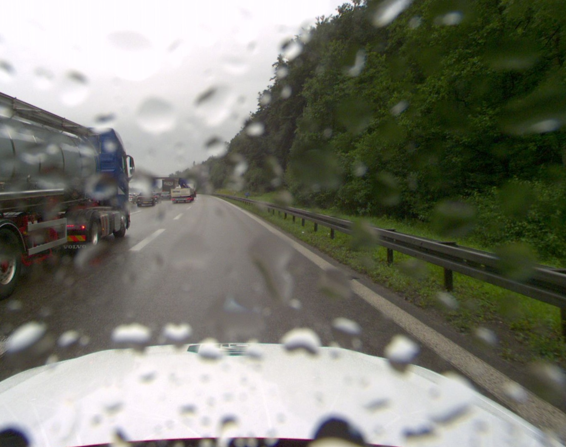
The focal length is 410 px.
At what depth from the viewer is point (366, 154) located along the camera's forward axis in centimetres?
2320

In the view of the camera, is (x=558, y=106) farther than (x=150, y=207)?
No

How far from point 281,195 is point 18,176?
6352 cm

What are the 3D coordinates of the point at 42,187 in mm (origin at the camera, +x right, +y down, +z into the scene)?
(-4845, -697, 7569)

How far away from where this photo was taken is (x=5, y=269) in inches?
217

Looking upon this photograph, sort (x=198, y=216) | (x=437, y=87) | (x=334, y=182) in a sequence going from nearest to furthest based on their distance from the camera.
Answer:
1. (x=437, y=87)
2. (x=198, y=216)
3. (x=334, y=182)

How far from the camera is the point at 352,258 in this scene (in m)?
9.00

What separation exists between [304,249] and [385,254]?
2.02m

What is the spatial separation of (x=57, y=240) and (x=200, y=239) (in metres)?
4.73

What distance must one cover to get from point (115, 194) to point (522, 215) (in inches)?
463

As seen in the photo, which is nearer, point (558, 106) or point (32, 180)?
point (32, 180)

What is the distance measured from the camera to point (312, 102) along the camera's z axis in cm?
3277

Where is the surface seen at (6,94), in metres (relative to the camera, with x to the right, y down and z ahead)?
(-4.37, -1.99, 5.74)

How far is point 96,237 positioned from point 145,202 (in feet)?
114

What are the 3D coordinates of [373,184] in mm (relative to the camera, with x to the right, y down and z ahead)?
(4379, -2014, 21721)

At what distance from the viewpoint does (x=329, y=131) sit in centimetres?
3243

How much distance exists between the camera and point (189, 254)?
9844 millimetres

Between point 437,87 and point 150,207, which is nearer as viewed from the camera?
point 437,87

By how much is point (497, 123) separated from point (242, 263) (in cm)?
1179

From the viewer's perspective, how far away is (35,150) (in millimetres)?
6963

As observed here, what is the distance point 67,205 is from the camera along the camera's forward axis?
32.3ft

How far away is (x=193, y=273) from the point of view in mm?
7539

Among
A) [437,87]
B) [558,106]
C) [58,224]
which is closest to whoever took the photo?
[58,224]
